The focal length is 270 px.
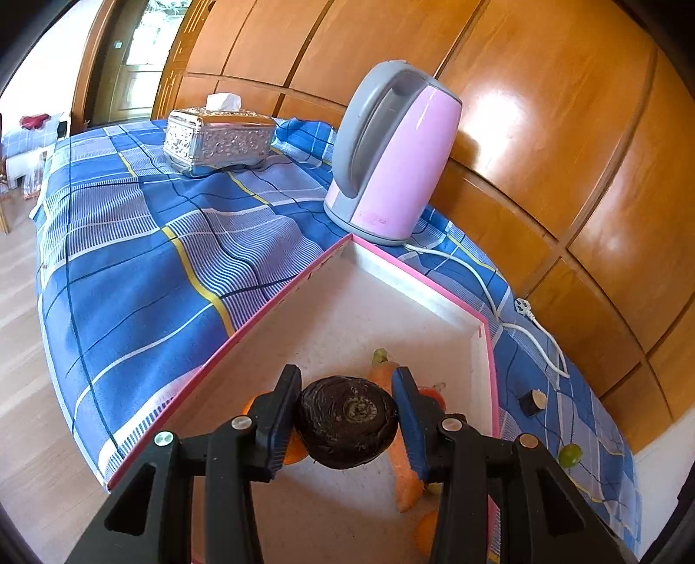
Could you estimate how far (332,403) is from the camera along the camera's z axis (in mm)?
100

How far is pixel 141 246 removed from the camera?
0.19 m

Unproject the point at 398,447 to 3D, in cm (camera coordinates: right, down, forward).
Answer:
(3.2, 8.7, 14.1)

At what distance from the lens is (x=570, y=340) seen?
0.43 m

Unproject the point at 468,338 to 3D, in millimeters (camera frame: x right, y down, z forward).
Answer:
(140, 41, 280)

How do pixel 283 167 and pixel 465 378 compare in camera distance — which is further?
pixel 283 167

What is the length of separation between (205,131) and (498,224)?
535 mm

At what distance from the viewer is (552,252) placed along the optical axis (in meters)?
0.41

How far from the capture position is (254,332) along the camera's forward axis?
0.16 metres

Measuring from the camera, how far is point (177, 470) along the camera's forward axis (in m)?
0.05

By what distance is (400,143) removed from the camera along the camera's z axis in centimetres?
27.7

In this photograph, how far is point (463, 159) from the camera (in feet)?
1.42

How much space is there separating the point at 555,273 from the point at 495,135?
0.30m

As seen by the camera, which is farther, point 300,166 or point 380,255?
point 300,166

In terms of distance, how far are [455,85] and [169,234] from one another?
0.56 m

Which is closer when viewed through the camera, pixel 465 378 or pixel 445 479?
pixel 445 479

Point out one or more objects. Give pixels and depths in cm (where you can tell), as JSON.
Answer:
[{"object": "dark round water chestnut", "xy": [347, 427]}, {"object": "silver tissue box", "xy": [216, 139], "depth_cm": 31.1}, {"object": "pink-rimmed white tray", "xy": [329, 303], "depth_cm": 23.2}, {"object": "blue checked cloth", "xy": [130, 242], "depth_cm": 18.4}]

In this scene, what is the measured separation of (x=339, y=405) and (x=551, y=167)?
545mm
